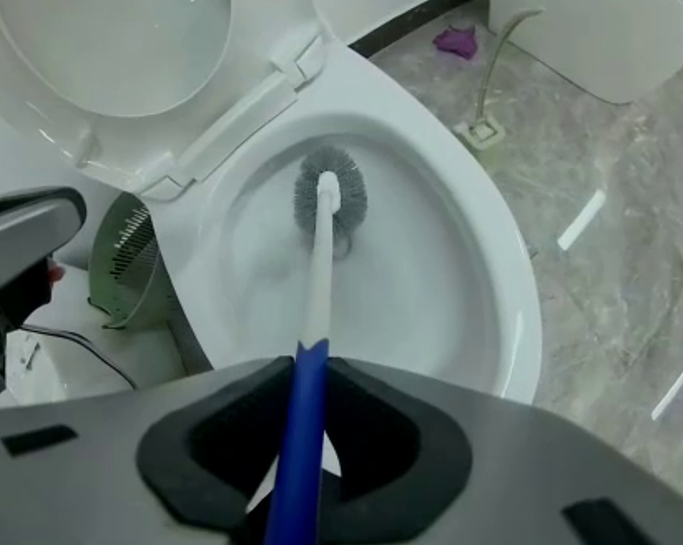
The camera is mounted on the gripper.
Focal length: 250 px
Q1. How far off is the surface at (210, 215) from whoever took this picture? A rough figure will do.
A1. Approx. 12 inches.

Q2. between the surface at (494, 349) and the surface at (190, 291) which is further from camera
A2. The surface at (190, 291).

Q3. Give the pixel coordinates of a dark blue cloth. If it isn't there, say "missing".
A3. missing

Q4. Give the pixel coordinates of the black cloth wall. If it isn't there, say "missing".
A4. missing

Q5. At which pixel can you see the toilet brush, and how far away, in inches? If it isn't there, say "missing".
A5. (326, 196), 9 inches

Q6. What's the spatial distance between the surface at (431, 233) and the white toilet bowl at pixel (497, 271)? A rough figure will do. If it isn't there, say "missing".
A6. Approx. 5 inches.

